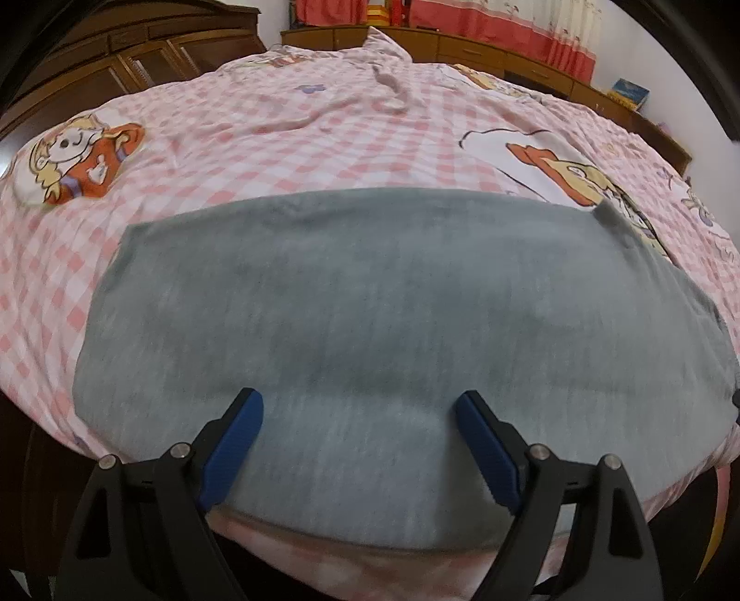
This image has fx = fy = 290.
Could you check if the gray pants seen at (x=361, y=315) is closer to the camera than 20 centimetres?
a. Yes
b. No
a. Yes
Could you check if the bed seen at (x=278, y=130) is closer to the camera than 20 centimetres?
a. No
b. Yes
a. No
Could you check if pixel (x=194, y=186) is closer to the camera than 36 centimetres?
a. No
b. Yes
b. Yes
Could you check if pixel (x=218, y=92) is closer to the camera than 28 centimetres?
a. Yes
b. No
b. No
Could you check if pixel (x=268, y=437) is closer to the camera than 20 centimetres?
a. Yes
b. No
a. Yes
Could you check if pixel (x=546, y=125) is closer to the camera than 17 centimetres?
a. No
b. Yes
a. No
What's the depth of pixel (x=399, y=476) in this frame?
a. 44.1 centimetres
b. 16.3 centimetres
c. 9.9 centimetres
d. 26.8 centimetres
c. 9.9 centimetres
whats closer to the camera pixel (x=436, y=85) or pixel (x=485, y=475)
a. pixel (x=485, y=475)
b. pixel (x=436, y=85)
a. pixel (x=485, y=475)
